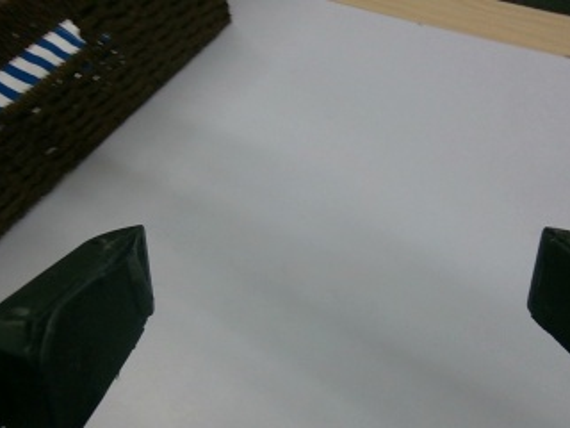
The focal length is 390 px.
the spot at pixel (x=253, y=245) behind the spot at pixel (x=517, y=346) (depth)	52 mm
the spot at pixel (x=209, y=22) behind the spot at pixel (x=399, y=131) (depth)	61 mm
the basket located at (x=61, y=116) behind the spot at pixel (x=337, y=395) (depth)	75 mm
further back: the spot at pixel (x=248, y=145) or the spot at pixel (x=401, y=254)	the spot at pixel (x=248, y=145)
the basket located at (x=61, y=116) distance from the spot at pixel (x=517, y=346)	342 mm
